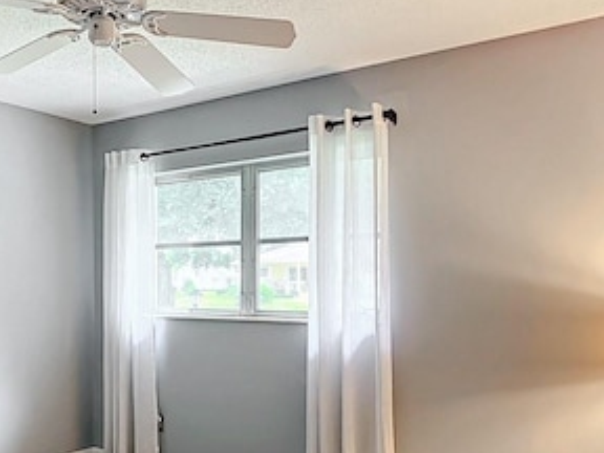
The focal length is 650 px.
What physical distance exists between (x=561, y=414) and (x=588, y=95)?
1455mm

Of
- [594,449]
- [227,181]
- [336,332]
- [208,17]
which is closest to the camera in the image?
[208,17]

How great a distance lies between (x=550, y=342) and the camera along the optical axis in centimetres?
309

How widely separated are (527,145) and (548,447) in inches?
56.1

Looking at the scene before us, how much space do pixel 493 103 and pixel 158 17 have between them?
5.89 ft

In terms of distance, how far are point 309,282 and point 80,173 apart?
7.12 feet

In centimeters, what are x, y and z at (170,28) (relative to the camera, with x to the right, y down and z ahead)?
(-47, -69, 234)

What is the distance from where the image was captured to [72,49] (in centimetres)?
331

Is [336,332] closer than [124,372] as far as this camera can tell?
Yes

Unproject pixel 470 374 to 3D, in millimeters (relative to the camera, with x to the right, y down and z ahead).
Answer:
(834, 749, 3285)

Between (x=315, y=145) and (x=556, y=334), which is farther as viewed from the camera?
(x=315, y=145)

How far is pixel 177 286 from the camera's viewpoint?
14.8 feet

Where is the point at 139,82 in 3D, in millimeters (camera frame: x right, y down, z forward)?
(-989, -853, 3933)

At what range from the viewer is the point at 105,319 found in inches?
176

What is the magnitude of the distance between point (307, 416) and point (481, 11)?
2.24m

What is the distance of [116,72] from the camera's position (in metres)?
3.70

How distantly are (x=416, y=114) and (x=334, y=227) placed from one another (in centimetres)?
73

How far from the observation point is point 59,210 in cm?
463

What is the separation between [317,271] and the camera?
11.9 ft

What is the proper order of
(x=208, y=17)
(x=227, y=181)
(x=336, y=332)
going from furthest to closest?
(x=227, y=181), (x=336, y=332), (x=208, y=17)

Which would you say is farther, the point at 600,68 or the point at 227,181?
the point at 227,181

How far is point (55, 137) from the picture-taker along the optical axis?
4643 millimetres

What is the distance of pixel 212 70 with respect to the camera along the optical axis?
3747 mm
